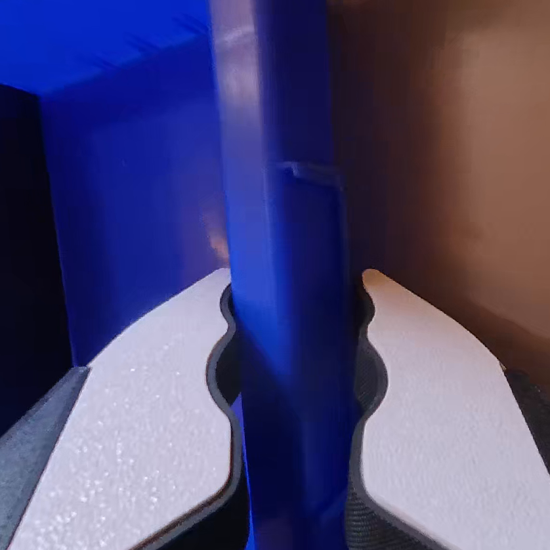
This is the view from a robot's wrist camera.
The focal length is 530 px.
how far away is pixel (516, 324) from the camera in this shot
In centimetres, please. 12.8 cm
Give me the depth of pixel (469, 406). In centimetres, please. 8.3 cm
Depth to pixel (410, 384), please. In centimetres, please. 8.8 cm
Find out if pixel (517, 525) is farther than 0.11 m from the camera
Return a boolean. False
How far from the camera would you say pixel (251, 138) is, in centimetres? 10.7 cm
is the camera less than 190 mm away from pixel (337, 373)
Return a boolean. True
